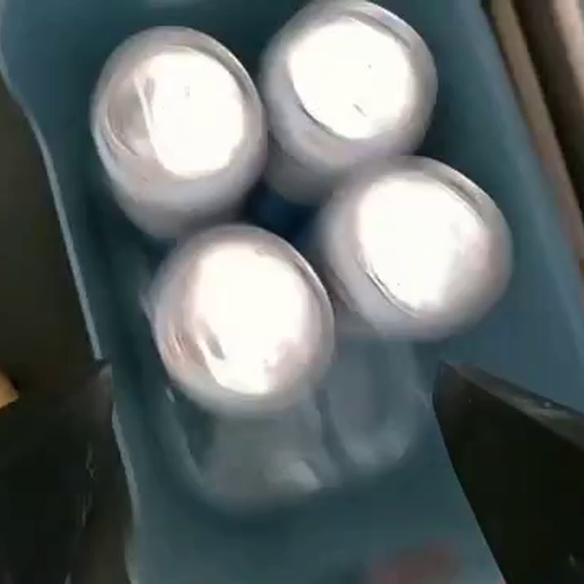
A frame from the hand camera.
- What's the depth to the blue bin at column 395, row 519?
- It's roughly 29.0 centimetres from the lens.
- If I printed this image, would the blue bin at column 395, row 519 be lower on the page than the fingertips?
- Yes.
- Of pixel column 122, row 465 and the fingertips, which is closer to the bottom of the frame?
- Pixel column 122, row 465 is nearer the bottom of the frame than the fingertips.
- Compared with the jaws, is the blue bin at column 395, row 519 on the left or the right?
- Hmm, right.
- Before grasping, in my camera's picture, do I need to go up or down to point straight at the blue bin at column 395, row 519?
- Move the hand down.
